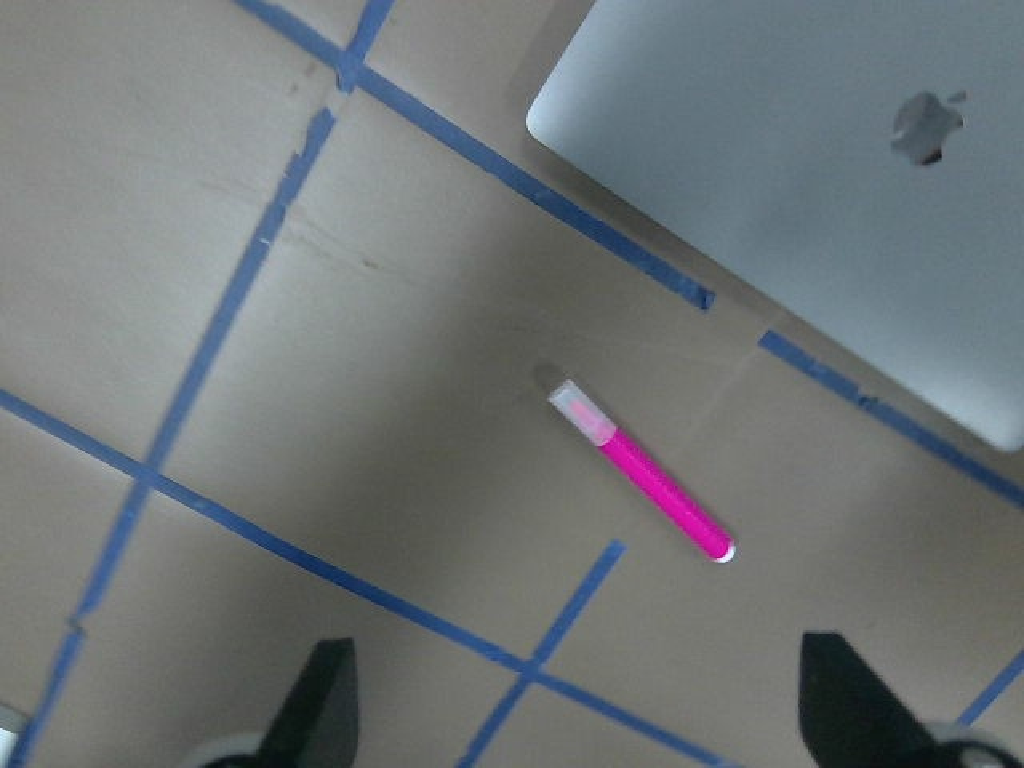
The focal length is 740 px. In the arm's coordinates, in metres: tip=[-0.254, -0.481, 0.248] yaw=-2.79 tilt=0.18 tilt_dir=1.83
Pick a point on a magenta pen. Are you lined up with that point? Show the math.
Magenta pen: pixel (567, 399)
Going straight down, the gripper lands at: (545, 362)
Gap right in the image ≈ 0.011 m
Gap up in the image ≈ -0.018 m
Image right, in the arm's axes = (cos(yaw), sin(yaw)) = (cos(-2.79), sin(-2.79)) = (-0.939, -0.344)
Image up, in the arm's axes = (-sin(yaw), cos(yaw)) = (0.344, -0.939)
Move = gap right · image right + gap up · image up = 0.011 · (-0.939, -0.344) + (-0.018) · (0.344, -0.939) = (-0.017, 0.013) m
Target = tip + move = (-0.254, -0.481) + (-0.017, 0.013) = (-0.271, -0.468) m
Length of the move = √((-0.017)² + 0.013²) = 0.021 m
Lined up (within 0.02 m)? 0.021 ≥ 0.02, so no
